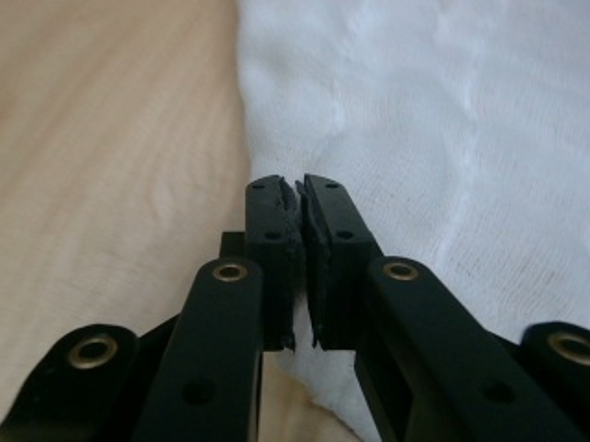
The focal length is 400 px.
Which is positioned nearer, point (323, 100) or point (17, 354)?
point (17, 354)

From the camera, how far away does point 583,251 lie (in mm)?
124

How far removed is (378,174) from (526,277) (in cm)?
5.0

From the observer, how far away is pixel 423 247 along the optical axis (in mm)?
118

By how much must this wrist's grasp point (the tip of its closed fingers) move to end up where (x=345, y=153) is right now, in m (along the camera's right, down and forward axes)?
(0.015, -0.024, 0.020)

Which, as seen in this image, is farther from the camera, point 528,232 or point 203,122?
point 203,122

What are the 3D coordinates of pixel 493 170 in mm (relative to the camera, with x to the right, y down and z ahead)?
(66, -17, 139)

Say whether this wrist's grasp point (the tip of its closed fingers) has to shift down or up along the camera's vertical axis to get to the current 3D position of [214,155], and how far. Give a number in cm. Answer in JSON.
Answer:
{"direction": "up", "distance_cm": 2.5}

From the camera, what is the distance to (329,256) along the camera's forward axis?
8.2 cm

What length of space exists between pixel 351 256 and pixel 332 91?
0.277ft

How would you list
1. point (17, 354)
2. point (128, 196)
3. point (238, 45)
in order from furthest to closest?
point (238, 45)
point (128, 196)
point (17, 354)

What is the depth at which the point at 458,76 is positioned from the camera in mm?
163

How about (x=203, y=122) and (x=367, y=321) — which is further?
(x=203, y=122)

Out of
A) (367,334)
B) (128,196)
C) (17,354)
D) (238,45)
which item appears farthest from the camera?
(238,45)

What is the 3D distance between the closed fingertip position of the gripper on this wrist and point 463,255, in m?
0.05

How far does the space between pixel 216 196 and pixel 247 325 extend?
3.12 inches

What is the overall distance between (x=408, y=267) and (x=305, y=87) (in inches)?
3.49

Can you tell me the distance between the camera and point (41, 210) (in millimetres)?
128

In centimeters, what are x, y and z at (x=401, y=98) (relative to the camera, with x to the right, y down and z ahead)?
(3.9, -4.5, 15.0)

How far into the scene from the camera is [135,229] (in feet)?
0.42

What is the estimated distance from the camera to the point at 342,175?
126mm

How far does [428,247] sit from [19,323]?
4.84 inches

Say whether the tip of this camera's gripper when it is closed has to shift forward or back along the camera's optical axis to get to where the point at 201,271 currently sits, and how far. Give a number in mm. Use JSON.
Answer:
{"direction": "back", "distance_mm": 36}

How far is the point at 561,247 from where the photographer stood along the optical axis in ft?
0.41

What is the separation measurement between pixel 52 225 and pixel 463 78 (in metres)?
0.16

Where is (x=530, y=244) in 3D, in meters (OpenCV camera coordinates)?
(0.069, 0.007, 0.123)

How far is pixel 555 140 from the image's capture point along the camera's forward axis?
149 millimetres
